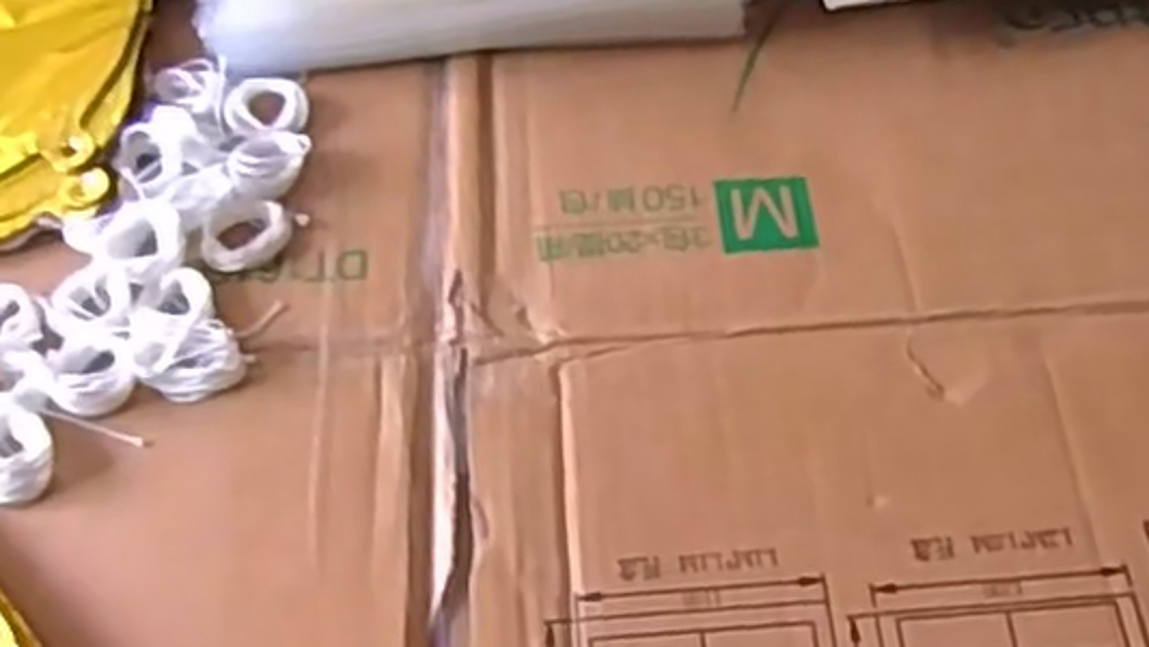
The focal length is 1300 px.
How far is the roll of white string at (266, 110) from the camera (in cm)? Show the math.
Edges: (222, 106), (309, 106)
Real size ≈ 3.2 cm
Size in pixels = 309 - 222 = 87 px
Distance from the camera = focal length · real size / size in pixels = 1300 · 3.2 / 87 = 47.8 cm
